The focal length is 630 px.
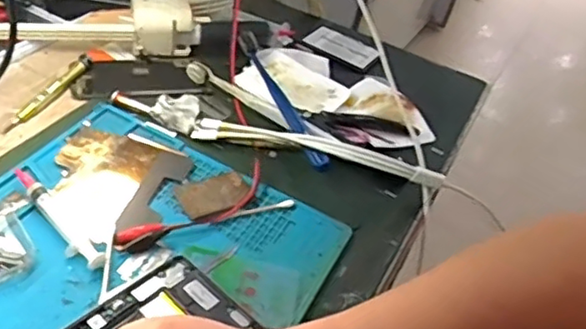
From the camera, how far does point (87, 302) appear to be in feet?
1.319

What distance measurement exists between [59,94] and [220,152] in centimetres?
16.4

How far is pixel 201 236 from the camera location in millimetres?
462

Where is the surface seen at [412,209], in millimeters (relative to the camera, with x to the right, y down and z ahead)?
(99, 37, 553)

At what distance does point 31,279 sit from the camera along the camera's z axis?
404mm

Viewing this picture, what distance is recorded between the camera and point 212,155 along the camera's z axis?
538mm

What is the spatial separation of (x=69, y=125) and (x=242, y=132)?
0.502 feet

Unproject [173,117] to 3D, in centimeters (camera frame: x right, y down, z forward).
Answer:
(-10.7, -4.2, 54.9)

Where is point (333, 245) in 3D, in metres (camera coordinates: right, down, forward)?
(0.030, 0.061, 0.490)

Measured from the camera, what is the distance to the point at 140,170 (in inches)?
19.63

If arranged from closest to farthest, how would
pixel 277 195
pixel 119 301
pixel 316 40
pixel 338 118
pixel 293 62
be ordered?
1. pixel 119 301
2. pixel 277 195
3. pixel 338 118
4. pixel 293 62
5. pixel 316 40

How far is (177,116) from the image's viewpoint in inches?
21.74

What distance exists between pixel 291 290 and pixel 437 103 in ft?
1.407

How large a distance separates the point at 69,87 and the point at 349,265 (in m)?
0.309

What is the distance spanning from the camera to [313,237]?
1.615 feet

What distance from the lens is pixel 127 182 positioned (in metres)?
0.483

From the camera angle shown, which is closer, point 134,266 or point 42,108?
point 134,266

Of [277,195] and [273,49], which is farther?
[273,49]

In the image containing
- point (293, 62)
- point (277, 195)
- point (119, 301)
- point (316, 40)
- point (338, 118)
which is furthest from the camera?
point (316, 40)

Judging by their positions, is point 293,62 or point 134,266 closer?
point 134,266

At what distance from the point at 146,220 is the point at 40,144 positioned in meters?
0.122

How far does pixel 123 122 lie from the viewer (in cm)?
54.4

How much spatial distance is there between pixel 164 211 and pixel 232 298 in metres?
0.095
